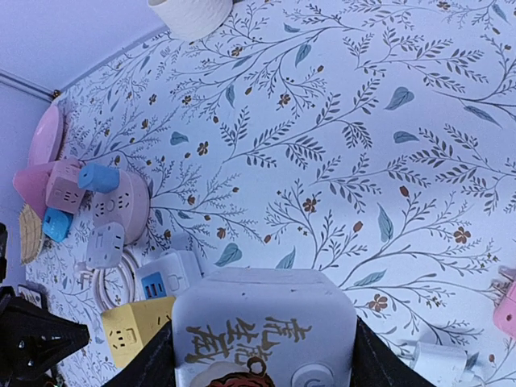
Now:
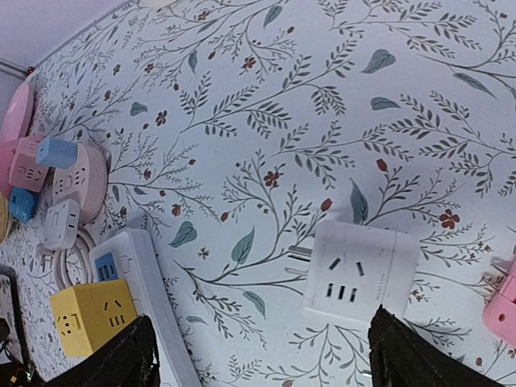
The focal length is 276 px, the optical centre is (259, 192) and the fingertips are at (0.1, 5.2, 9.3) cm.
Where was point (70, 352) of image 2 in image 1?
[121, 364]
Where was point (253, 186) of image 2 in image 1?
[293, 211]
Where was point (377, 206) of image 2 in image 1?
[401, 227]
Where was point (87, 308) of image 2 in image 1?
[142, 322]
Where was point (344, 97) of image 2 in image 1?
[370, 131]
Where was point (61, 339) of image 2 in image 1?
[112, 351]
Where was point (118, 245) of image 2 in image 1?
[166, 265]
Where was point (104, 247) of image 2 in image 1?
[152, 267]
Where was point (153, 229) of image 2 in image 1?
[198, 250]
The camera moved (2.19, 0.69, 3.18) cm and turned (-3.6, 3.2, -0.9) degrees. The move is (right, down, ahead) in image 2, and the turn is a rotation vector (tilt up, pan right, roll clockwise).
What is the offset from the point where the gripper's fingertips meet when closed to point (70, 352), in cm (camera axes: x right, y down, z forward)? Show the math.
Same point in image 1: (121, 364)
Lens distortion: too large to triangulate
Depth ~ 17.2 cm
Right of the camera ~ -16.5 cm
Down from the camera ~ 14.0 cm
From the fingertips = (right, down, depth) - fingertips = (-16.5, 14.0, 17.2) - (0.1, 5.2, 9.3) = (-16.6, 8.8, 7.9) cm
Between the fingers? no
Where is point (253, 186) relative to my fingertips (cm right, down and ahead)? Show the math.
Same point in image 1: (293, 211)
Lens distortion: small
Without the rotation = (293, 211) rotated by (3.6, -3.2, 0.9) degrees = (277, 194)
Parallax in x = 277 - 253 = 24 px
Pixels from centre = 277 - 259 = 18 px
Depth = (focal length * move right - pixels from centre * move ahead) / parallax = (276 * 2.19 - 18 * 3.18) / 24 = (604.44 - 57.24) / 24 = 547.2 / 24 = 22.8 cm
Right of the camera = (x - centre x) * depth / focal length = (253 - 259) * 22.8 / 276 = -0.5 cm
Down from the camera = (y - centre y) * depth / focal length = (186 - 192) * 22.8 / 276 = -0.5 cm
From the fingertips = (right, down, depth) - fingertips = (-0.5, -0.5, 22.8) - (0.1, 5.2, 9.3) = (-0.6, -5.7, 13.5) cm
Between the fingers? no
